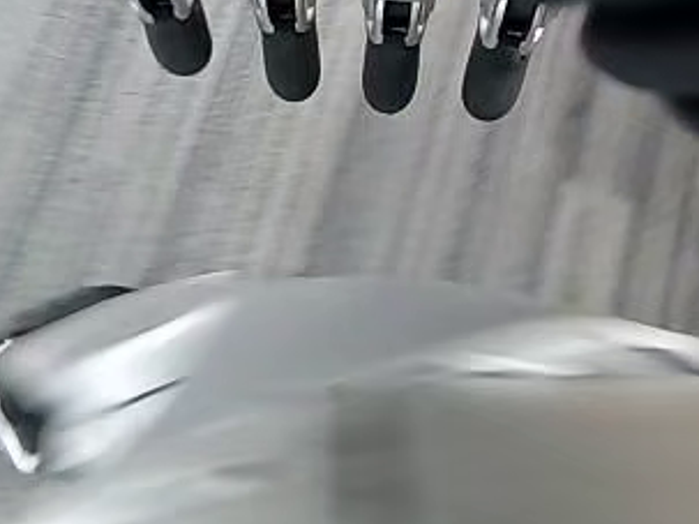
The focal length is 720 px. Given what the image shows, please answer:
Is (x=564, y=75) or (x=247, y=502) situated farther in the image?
(x=564, y=75)

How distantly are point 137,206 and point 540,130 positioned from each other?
0.382 m

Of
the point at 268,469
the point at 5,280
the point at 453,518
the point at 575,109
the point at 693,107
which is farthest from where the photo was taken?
the point at 575,109

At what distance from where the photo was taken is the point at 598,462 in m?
0.152

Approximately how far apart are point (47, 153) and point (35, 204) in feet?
0.141

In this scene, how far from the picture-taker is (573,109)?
710 mm

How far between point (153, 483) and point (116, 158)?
44.5 centimetres

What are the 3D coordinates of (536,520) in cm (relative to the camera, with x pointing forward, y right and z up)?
(14.3, 3.7, -5.1)

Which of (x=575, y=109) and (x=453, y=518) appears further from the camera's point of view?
(x=575, y=109)

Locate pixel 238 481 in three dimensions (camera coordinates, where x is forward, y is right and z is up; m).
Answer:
(0.183, -0.028, -0.056)

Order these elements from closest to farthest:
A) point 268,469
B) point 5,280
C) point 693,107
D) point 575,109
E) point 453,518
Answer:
point 693,107
point 453,518
point 268,469
point 5,280
point 575,109

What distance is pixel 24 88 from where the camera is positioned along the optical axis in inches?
23.07

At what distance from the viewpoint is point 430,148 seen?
66.5 centimetres

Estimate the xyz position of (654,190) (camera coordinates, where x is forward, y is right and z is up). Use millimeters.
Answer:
(714, 298, 71)

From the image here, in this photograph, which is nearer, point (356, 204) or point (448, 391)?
point (448, 391)

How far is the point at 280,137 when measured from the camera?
63.2 cm

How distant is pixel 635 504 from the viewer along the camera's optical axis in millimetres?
141

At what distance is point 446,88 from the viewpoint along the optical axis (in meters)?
0.681

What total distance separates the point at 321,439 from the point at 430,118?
1.716 ft

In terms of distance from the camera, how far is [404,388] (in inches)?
7.65

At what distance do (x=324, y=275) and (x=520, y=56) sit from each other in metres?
0.471

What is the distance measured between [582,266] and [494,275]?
0.294 ft

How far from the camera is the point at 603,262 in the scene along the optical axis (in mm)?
686
